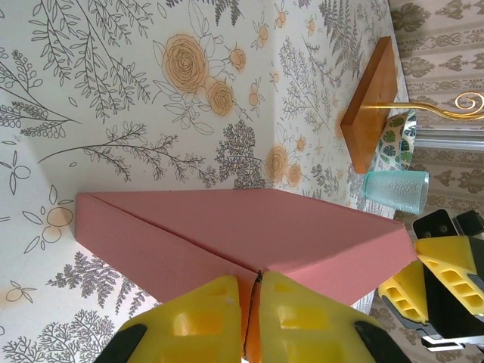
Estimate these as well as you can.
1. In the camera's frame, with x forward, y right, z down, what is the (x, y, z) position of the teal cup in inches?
(20.2, 10.6, 0.5)
